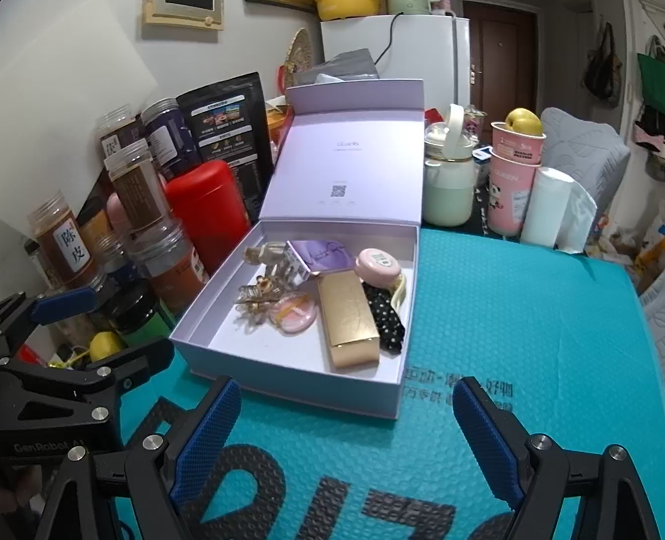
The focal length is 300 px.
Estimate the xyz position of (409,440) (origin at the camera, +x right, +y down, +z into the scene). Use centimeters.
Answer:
(6.2, 14.0, 21.3)

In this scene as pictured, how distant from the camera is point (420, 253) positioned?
0.399 m

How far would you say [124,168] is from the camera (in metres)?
0.271

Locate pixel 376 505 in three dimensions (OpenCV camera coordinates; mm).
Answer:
(31, 176, 174)

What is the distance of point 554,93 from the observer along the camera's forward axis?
2.067 metres

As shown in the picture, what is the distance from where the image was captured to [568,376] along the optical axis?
0.223 m

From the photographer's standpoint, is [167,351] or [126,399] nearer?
[167,351]

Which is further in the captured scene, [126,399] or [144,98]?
[144,98]

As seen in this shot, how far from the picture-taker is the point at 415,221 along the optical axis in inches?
14.14

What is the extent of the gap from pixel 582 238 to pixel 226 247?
1.681 feet

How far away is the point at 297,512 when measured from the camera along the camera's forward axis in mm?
175

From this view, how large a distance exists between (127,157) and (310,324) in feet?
0.950

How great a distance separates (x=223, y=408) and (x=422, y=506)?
0.180 meters

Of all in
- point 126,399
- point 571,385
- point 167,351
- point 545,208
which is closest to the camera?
point 167,351

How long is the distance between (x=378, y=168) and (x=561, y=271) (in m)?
0.298

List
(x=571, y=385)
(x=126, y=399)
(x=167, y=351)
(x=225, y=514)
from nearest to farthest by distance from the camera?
(x=167, y=351)
(x=225, y=514)
(x=571, y=385)
(x=126, y=399)

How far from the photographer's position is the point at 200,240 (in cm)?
37.7

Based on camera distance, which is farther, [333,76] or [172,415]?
[333,76]

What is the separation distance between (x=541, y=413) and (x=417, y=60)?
1.037m

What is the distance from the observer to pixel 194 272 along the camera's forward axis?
14.00 inches

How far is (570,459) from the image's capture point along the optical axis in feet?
0.177

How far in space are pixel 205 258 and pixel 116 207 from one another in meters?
0.157

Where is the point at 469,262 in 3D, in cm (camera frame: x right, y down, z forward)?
(18.2, -1.2, 37.2)
